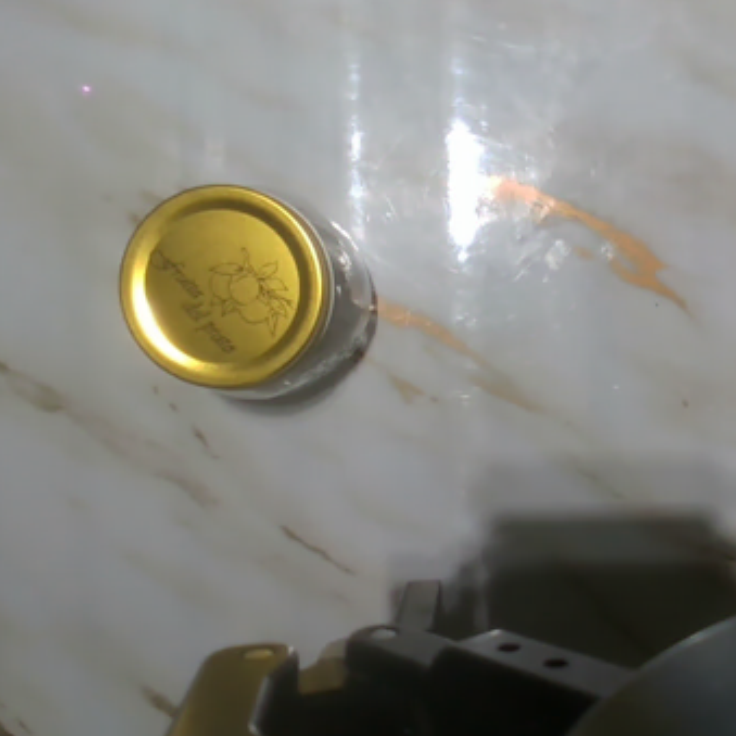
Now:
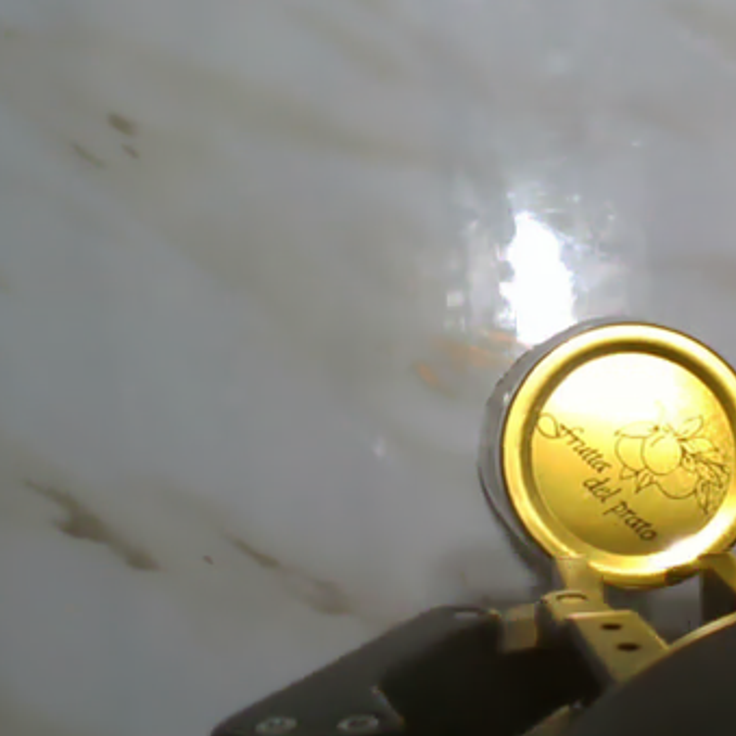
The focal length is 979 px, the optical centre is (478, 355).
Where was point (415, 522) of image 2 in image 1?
[122, 344]
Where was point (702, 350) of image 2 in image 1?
[284, 212]
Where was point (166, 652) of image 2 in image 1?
out of view
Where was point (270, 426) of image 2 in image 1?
[6, 255]
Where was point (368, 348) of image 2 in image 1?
[92, 197]
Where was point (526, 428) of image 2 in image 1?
[142, 261]
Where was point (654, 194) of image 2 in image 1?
[341, 89]
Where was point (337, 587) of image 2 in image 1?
[54, 390]
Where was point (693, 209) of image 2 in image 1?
[372, 105]
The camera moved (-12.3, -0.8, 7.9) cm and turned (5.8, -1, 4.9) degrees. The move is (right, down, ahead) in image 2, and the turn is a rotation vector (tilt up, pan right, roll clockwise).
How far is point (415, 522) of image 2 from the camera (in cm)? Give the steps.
Match in image 1: (122, 344)
Lens distortion: small
With the camera's turn undone = (122, 344) rotated by (-5.8, 1, -4.9) degrees = (144, 473)
Disparity in x = 144 - 415 = -271 px
Pixels from centre = 144 - 478 = -334 px
Depth = (focal length * move right - pixels from centre * move ahead) / disparity = (979 * (-12.3) - (-334) * 7.9) / (-271) = (-12041.7 - (-2638.6)) / (-271) = -9403.1 / (-271) = 34.7 cm
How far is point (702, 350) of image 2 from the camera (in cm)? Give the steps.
Match in image 1: (284, 212)
Lens distortion: small
With the camera's turn undone = (284, 212) rotated by (-5.8, 1, -4.9) degrees = (296, 328)
Disparity in x = 296 - 702 = -406 px
Pixels from centre = 296 - 478 = -182 px
Depth = (focal length * move right - pixels from centre * move ahead) / disparity = (979 * (-12.3) - (-182) * 7.9) / (-406) = (-12041.7 - (-1437.8)) / (-406) = -10603.9 / (-406) = 26.1 cm
